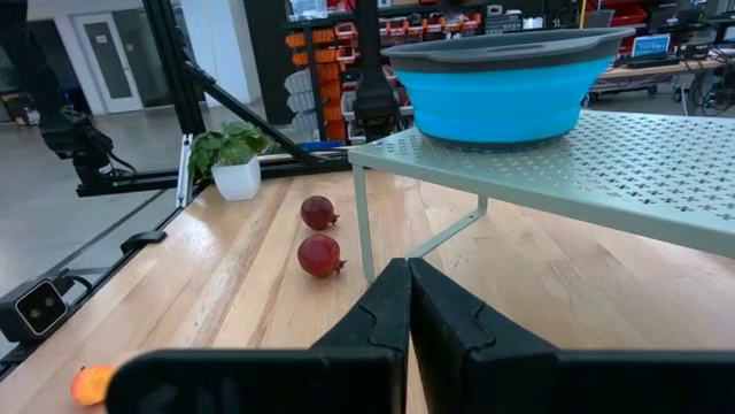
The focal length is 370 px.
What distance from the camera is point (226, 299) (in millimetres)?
407

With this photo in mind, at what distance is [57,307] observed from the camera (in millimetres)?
388

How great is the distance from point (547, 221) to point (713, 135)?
22.1cm

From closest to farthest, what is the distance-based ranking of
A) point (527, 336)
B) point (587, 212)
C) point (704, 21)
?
point (527, 336), point (587, 212), point (704, 21)

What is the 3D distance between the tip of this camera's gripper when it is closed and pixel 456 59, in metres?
0.176

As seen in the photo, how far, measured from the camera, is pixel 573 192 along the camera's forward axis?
0.728 feet

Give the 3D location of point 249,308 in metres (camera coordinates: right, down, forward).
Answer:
(-0.125, 0.104, 0.388)

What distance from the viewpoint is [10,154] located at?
4889 mm

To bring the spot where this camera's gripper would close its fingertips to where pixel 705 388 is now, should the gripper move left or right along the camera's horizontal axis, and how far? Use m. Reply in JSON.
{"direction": "right", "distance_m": 0.021}

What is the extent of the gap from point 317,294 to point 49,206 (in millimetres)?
3805

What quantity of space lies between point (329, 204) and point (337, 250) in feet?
0.393

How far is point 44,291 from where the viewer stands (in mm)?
376

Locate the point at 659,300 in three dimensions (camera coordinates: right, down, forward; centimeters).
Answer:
(26.8, 8.4, 33.9)

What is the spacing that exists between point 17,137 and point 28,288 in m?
6.420

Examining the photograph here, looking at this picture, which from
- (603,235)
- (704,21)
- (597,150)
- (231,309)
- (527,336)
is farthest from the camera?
(704,21)

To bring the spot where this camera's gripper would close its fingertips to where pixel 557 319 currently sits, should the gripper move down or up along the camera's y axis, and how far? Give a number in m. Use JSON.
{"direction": "down", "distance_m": 0.080}

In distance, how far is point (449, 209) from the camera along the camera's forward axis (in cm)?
55.4

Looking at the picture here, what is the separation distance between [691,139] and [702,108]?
9.680 ft

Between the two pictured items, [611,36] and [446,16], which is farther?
[446,16]

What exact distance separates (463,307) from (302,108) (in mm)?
2884

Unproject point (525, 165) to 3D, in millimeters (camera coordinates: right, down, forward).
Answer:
(114, -32, 270)

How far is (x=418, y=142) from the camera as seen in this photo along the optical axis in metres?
0.347

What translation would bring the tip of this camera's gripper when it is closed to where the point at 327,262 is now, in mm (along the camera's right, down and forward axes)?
(-56, 41, 303)

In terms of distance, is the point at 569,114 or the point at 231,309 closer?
the point at 569,114

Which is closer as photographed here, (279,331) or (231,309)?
(279,331)

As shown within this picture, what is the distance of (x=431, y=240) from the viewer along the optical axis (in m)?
0.474

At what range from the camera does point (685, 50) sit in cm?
228.5
